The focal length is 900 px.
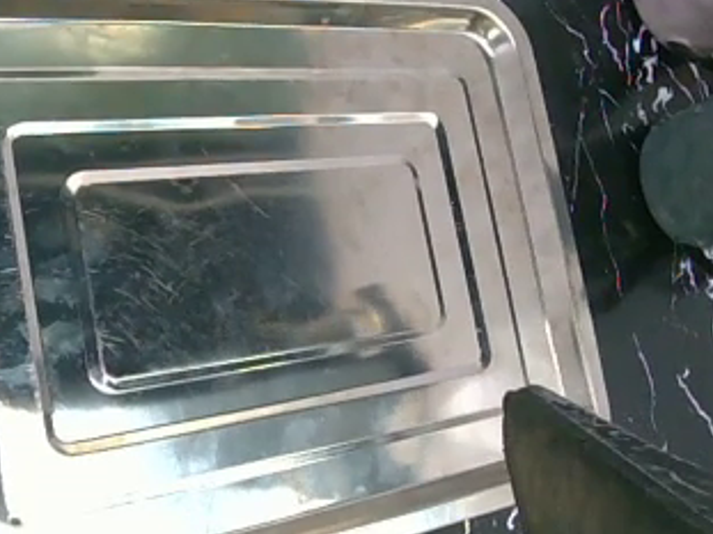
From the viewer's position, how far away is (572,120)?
0.515 metres

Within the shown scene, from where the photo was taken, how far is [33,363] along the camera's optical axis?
0.327m

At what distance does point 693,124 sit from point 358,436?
0.851 ft

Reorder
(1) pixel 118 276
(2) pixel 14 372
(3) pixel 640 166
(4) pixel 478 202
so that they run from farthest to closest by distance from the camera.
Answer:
(3) pixel 640 166
(4) pixel 478 202
(1) pixel 118 276
(2) pixel 14 372

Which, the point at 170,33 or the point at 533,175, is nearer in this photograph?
the point at 170,33

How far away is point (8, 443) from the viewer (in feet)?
1.039

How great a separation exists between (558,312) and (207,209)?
0.653 feet

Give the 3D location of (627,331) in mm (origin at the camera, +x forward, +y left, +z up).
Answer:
(507, -147, -35)

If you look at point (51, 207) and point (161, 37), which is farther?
point (161, 37)

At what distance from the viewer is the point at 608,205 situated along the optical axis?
518mm

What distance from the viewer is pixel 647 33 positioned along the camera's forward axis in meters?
0.565

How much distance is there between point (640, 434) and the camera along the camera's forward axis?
0.497m

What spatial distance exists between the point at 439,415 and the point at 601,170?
0.184 meters

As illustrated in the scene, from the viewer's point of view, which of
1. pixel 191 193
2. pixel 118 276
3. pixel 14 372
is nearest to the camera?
pixel 14 372

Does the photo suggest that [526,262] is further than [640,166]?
No

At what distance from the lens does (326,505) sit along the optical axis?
1.259 ft

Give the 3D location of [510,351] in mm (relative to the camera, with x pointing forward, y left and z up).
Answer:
(457, -75, -43)

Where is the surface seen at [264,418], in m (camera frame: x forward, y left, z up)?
(0.376, 0.039, -0.064)

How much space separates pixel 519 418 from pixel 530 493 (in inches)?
0.49

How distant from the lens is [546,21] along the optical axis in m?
0.519

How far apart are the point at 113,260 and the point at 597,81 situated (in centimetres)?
31.4

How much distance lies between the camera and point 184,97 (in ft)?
1.260

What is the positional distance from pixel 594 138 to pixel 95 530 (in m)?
0.348
